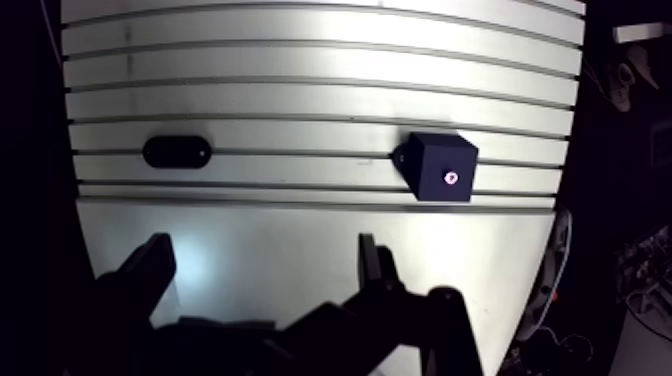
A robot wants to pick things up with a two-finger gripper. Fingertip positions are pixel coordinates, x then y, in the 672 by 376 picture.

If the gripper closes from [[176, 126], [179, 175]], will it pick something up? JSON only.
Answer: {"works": true}

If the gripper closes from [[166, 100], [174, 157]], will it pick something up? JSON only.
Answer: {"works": false, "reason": "finger_hits_object"}

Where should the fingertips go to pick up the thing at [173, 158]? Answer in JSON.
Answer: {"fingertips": [[176, 129], [178, 172]]}

